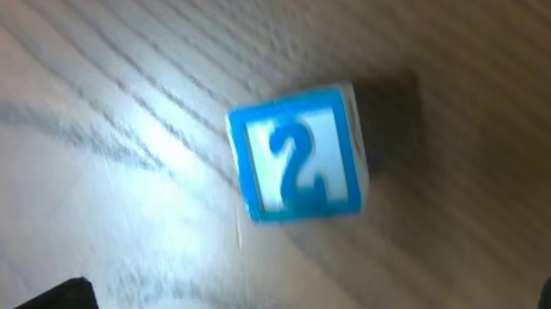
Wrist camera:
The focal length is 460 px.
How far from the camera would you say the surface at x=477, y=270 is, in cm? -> 13.2 cm.
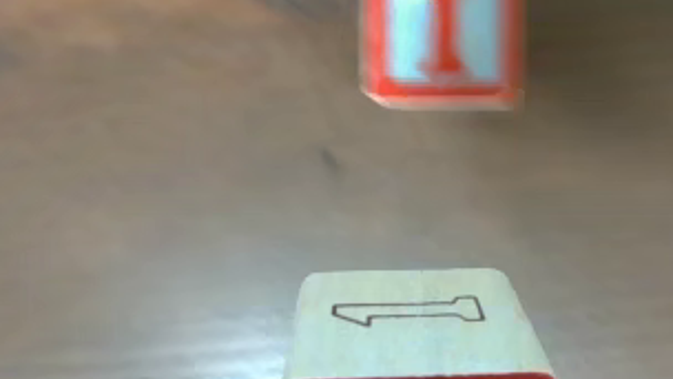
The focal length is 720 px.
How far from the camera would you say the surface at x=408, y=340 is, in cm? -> 8.3 cm.
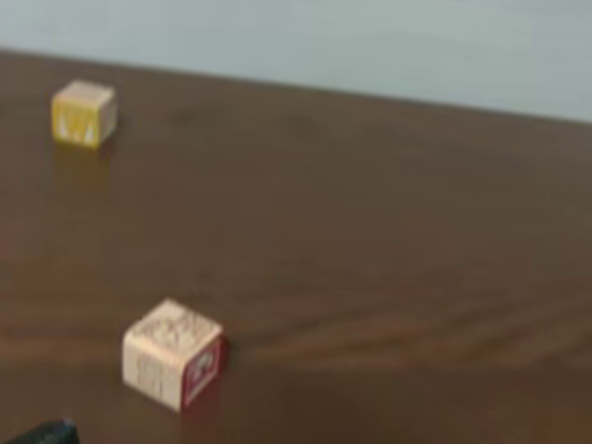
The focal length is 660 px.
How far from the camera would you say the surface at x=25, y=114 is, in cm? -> 48.8 cm.
